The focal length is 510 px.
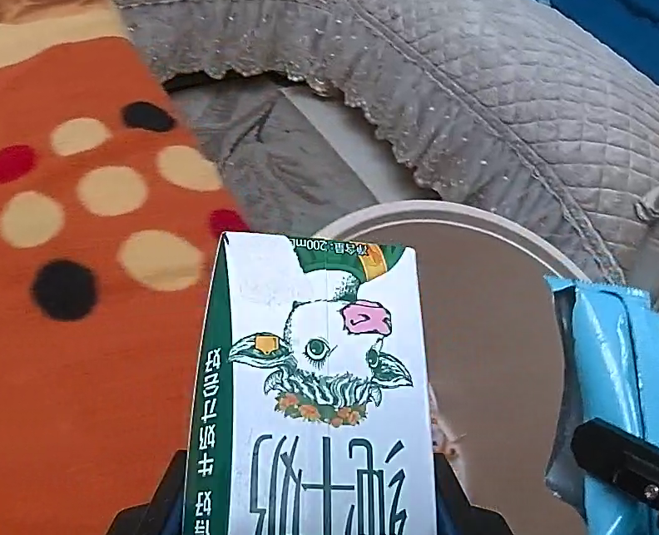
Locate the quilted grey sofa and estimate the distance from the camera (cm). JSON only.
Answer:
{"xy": [483, 74], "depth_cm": 73.2}

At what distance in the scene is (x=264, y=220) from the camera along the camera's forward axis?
914 millimetres

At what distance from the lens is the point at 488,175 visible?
0.763 m

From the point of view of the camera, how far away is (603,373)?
0.158 m

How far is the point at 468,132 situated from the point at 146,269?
68.2cm

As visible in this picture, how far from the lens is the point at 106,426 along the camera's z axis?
0.157m

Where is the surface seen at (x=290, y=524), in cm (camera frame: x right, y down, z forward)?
(-0.7, 4.5, 8.1)

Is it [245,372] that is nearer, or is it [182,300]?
[245,372]

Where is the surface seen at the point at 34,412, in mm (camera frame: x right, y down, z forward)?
(-104, 48, 154)

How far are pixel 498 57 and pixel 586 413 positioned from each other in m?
0.689

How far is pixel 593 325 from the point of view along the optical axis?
165mm

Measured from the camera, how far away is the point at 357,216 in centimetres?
33.4

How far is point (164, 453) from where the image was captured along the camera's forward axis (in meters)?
0.156

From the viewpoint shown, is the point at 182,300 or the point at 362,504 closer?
the point at 362,504

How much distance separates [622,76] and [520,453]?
626 mm

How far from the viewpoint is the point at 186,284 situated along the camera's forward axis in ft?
0.655

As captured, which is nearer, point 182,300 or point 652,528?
point 652,528

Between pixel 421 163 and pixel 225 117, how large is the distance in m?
0.445
